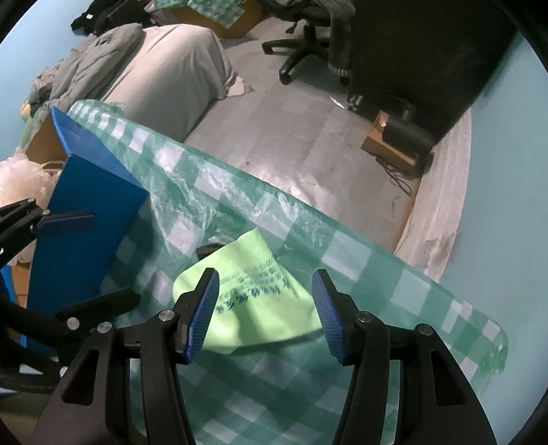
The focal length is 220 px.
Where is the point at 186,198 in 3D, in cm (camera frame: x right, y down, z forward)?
(-8.7, -2.4, 20.2)

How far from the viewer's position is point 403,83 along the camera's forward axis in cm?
58.2

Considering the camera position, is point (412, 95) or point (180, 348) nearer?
point (180, 348)

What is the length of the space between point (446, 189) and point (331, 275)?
0.646 metres

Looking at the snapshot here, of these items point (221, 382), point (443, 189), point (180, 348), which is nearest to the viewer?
point (180, 348)

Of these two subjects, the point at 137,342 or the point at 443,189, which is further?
the point at 443,189

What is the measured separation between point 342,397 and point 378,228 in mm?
793

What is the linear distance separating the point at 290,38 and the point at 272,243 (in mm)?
1590

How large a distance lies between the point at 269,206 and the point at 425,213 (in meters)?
0.716

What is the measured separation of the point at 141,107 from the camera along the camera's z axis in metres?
0.703

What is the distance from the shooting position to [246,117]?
1.027 meters

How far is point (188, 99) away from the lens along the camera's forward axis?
0.914 m

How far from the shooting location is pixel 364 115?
93.2cm

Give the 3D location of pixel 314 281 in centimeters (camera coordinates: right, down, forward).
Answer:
(2.2, 3.2, 11.3)

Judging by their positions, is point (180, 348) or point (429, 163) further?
point (429, 163)

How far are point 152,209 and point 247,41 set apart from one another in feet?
5.310

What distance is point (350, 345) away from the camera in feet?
0.215

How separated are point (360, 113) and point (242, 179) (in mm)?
1011

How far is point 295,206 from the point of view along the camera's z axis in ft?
0.604

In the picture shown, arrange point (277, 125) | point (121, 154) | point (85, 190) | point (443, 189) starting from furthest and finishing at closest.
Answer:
point (277, 125) → point (443, 189) → point (121, 154) → point (85, 190)

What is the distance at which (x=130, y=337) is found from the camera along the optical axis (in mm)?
63

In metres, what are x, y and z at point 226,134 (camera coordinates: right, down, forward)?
(-0.236, -0.445, 1.023)

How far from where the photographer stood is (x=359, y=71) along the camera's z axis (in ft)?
2.171
